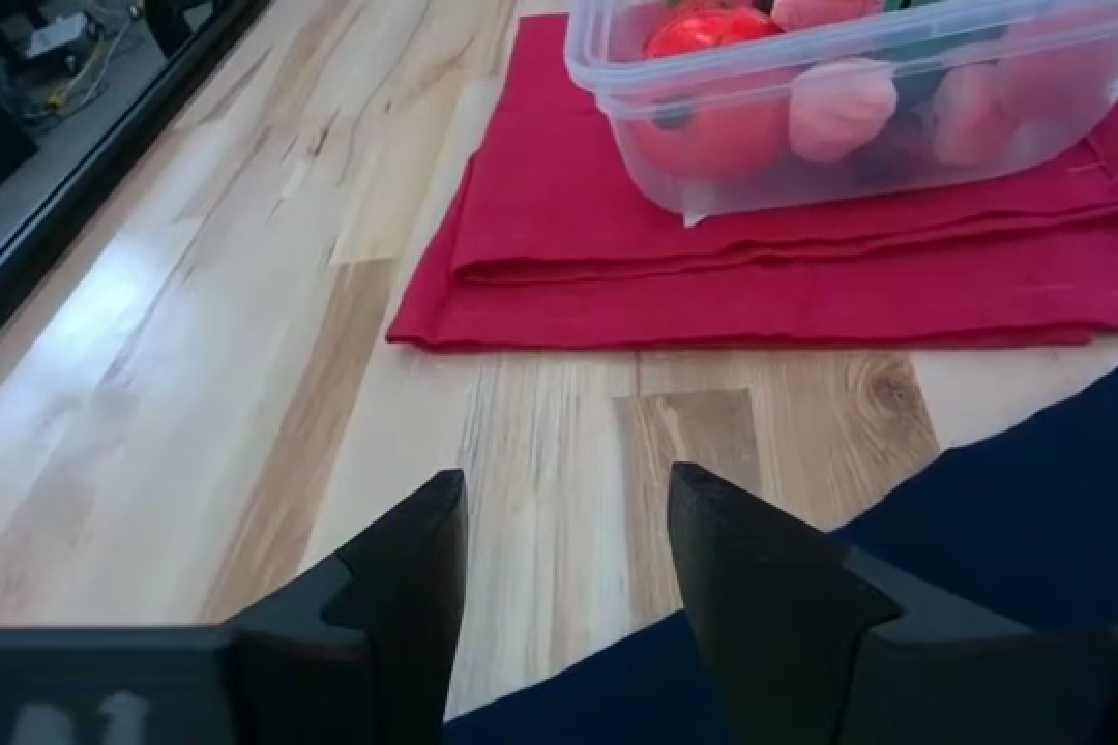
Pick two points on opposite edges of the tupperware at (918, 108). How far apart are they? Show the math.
Physical span ≈ 14.7 cm
Edge pixels: (599, 108), (1108, 108)
Apparent span = 1108 - 599 = 509 px
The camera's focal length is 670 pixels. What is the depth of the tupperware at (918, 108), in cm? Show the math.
Depth = focal length · physical span / apparent span = 670 · 14.7 / 509 = 19.3 cm
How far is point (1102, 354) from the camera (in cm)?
17.4
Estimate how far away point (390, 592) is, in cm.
6.5
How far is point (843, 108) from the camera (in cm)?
19.3
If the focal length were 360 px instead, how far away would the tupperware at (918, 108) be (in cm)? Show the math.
Depth = focal length · physical span / apparent span = 360 · 14.7 / 509 = 10.4 cm
